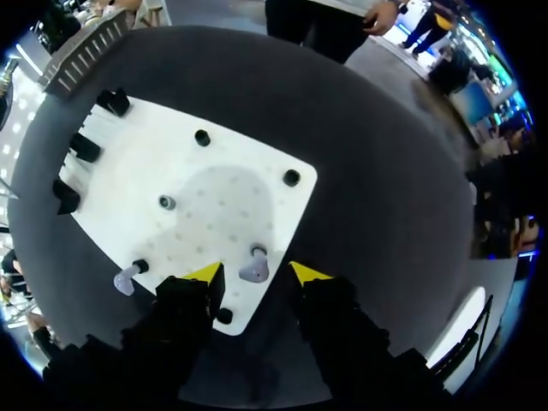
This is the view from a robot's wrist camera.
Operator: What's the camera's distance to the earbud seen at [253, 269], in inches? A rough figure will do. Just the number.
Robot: 4
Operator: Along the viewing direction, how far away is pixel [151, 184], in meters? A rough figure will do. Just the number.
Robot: 0.13
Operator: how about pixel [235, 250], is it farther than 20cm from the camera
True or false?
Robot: false
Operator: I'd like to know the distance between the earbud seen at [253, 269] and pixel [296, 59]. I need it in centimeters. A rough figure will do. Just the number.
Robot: 23
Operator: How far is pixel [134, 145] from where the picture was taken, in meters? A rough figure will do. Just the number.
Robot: 0.14
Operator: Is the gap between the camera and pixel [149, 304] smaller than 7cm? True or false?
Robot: false
